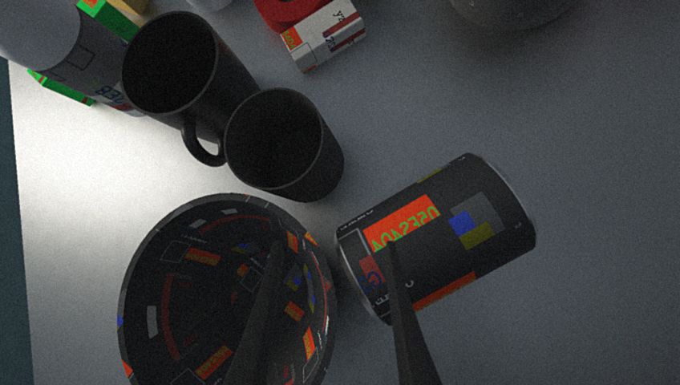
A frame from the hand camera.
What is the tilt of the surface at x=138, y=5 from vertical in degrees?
0

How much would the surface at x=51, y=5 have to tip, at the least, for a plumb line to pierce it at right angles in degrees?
60

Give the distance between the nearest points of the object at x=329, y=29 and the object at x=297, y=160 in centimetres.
5.2

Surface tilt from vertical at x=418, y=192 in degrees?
41

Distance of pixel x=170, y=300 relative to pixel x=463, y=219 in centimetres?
21.7

